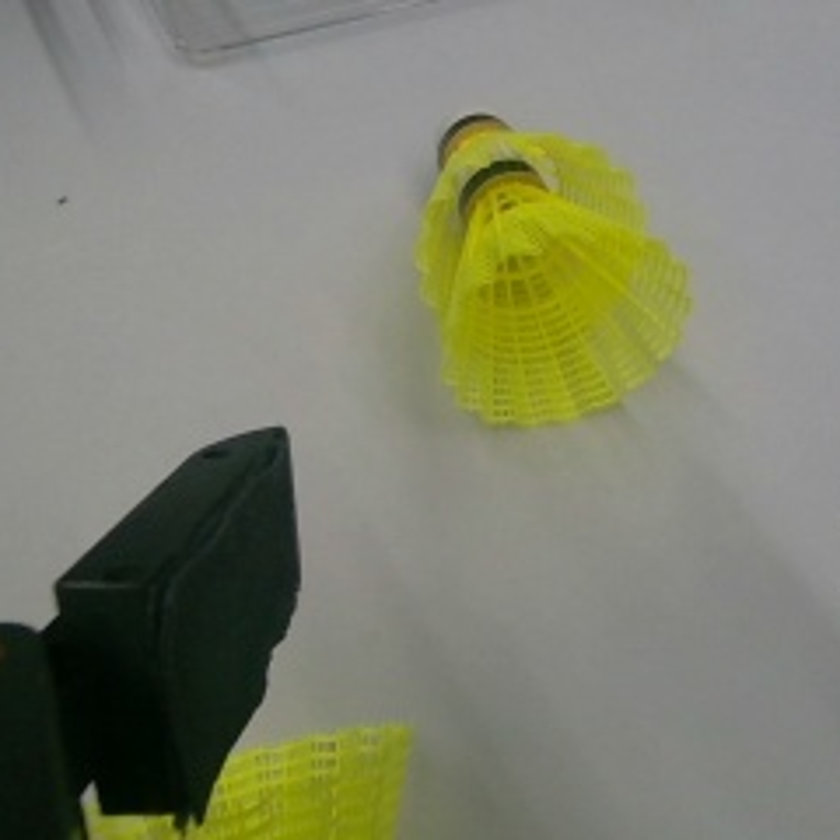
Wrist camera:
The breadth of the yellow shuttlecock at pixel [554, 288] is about 59 millimeters.
